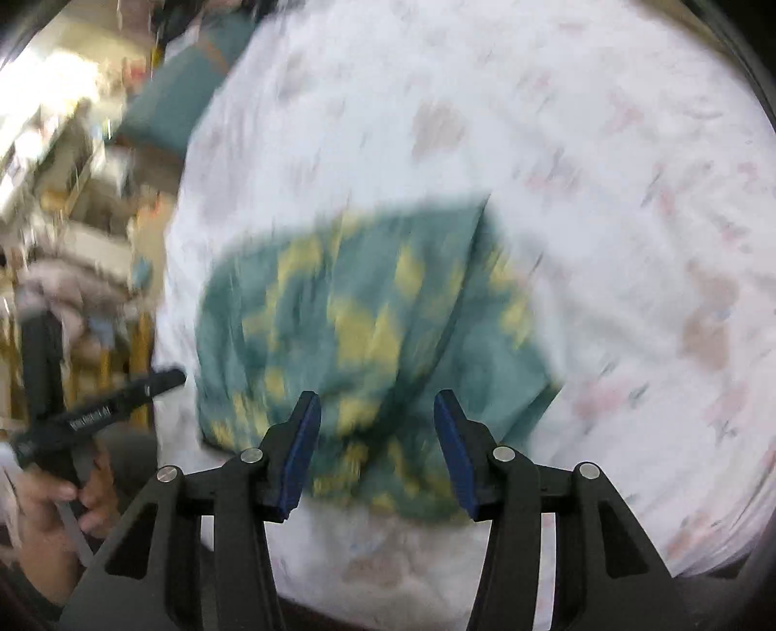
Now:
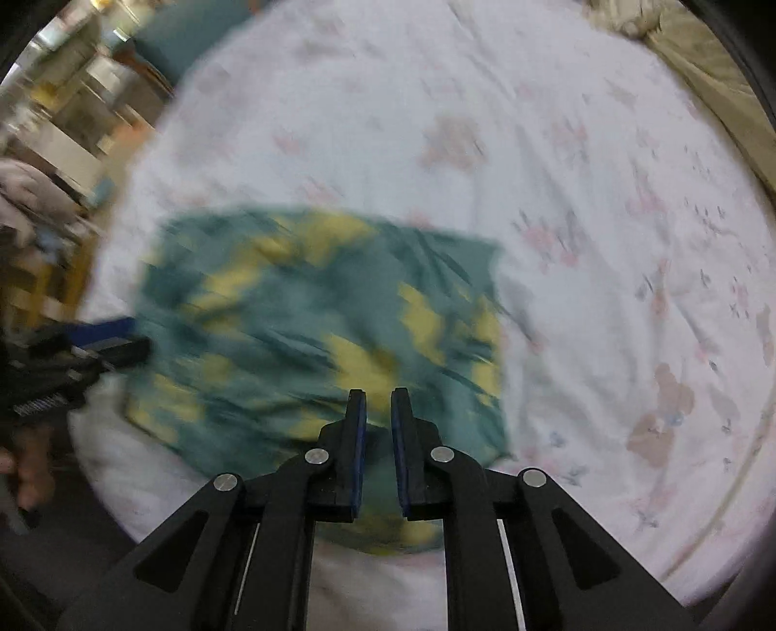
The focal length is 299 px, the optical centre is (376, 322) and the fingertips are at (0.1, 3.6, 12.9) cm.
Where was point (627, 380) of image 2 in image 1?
[660, 287]
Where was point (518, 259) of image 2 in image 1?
[521, 209]
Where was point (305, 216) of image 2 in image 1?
[327, 230]
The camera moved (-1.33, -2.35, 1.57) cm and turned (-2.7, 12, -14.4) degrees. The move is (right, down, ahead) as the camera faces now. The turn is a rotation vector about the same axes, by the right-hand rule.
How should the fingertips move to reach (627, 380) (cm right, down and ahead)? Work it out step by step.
In image 1: (660, 287)
Lens distortion: too large to triangulate
Estimated depth ≈ 13.4 cm
Right of the camera ≈ 15.6 cm
Down from the camera ≈ 3.6 cm
From the fingertips = (right, down, depth) - fingertips = (15.6, 3.6, 13.4) - (0.1, 3.6, 12.9) = (15.5, 0.0, 0.5) cm
Between the fingers? no
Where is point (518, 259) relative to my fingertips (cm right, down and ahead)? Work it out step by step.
In image 1: (521, 209)
Lens distortion: too large to triangulate
Estimated depth ≈ 17.5 cm
Right of the camera ≈ 9.2 cm
Down from the camera ≈ -4.1 cm
From the fingertips = (right, down, depth) - fingertips = (9.2, -4.1, 17.5) - (0.1, 3.6, 12.9) = (9.1, -7.7, 4.6) cm
Between the fingers? no
